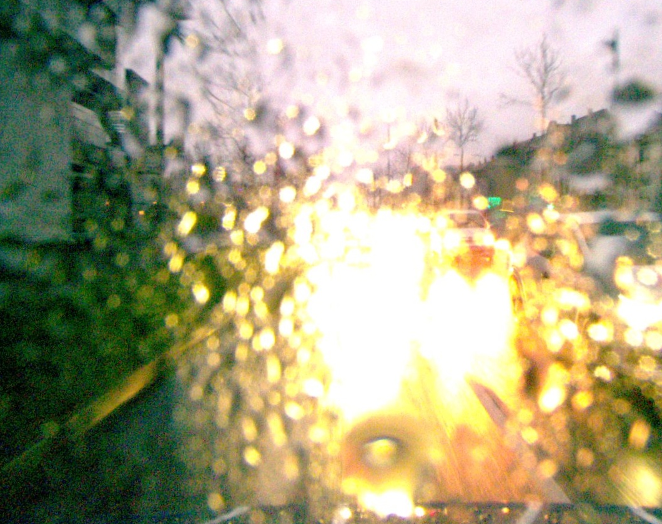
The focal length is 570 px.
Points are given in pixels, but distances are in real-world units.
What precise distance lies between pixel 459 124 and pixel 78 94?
71.7 ft

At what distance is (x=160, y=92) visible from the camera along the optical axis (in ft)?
136

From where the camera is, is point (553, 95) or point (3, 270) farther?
point (553, 95)

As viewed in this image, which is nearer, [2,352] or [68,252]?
[2,352]

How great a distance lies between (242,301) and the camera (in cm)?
1032

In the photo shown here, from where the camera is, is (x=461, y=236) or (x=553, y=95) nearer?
(x=461, y=236)

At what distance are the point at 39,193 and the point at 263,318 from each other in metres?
18.4

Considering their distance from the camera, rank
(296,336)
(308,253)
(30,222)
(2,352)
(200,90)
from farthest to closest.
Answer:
(30,222)
(308,253)
(200,90)
(296,336)
(2,352)

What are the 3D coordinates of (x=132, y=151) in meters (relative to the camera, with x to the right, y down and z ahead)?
(-12.41, -6.98, 35.44)

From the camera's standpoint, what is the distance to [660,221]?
50.9 meters

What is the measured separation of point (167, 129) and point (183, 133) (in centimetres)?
270

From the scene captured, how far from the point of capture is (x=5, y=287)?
1312cm

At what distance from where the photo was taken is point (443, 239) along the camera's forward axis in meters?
18.2

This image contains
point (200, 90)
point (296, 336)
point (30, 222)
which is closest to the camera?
point (296, 336)

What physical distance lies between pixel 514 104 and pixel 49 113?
19565 mm

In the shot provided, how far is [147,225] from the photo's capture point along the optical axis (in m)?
37.0

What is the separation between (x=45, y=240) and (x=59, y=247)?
2.11ft

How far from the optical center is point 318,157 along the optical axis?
89.5 feet

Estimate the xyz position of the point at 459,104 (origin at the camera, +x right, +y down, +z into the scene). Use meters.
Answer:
(8.09, -9.90, 34.79)

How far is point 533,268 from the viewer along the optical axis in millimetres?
6469

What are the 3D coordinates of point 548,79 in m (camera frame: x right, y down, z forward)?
(8.43, -7.10, 21.37)

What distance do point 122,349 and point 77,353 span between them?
0.46 metres

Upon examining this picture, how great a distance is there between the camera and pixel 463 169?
34.5 meters
